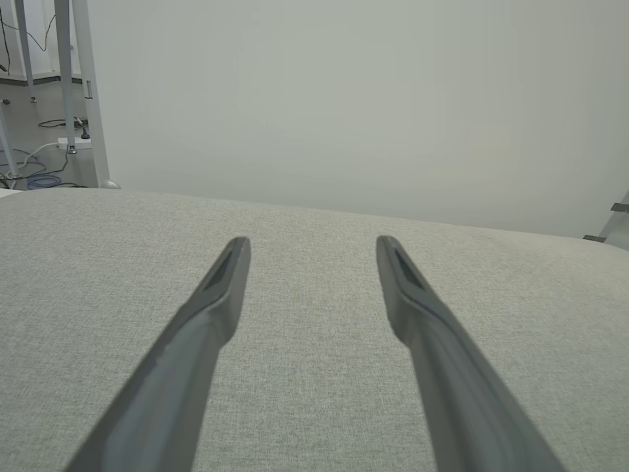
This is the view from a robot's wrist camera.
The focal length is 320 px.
the point at column 533, row 23 depth estimate (metres): 0.55
the point at column 408, row 48 camera range (metres): 0.57
more distant of the point at column 195, row 160 / the point at column 265, row 314: point at column 195, row 160
the point at column 610, row 80 depth estimate (metres): 0.60
d(the point at column 265, row 314, the point at column 152, row 265) (metres): 0.13
the point at column 173, row 346 camera depth (metres): 0.07
the point at column 152, row 265 distance from viewpoint (metres): 0.31
